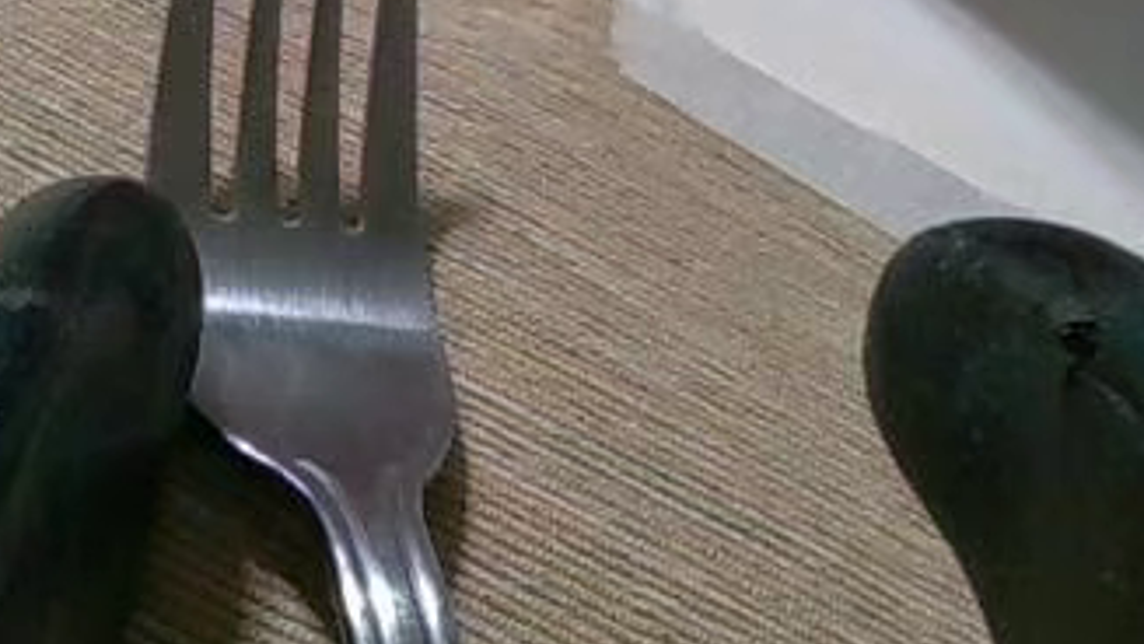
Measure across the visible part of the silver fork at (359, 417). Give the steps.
True size ~ 1.9 cm
Edges: (223, 430), (453, 409)
Size in pixels = sqrt((453 - 223)**2 + (430 - 409)**2) = 231 px
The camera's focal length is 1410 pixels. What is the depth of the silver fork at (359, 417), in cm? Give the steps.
Distance from the camera = focal length * true size / size in pixels = 1410 * 1.9 / 231 = 11.6 cm
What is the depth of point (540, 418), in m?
0.12
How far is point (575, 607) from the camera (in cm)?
10.8
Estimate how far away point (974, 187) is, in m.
0.18
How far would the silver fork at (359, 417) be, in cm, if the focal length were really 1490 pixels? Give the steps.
Distance from the camera = focal length * true size / size in pixels = 1490 * 1.9 / 231 = 12.3 cm
